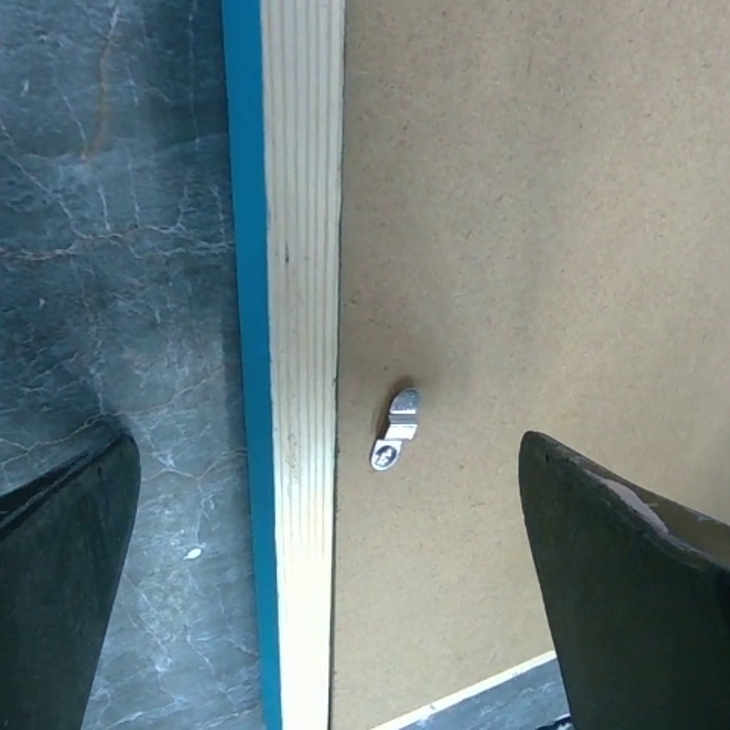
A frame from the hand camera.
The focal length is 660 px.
Quick check: fingertips to the brown cardboard board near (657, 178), along the approach axis, how far? I need it in millimetres. Roughly is fine. That'd be 51 mm.
The brown cardboard board: left or right of the hand? For the brown cardboard board, it's right.
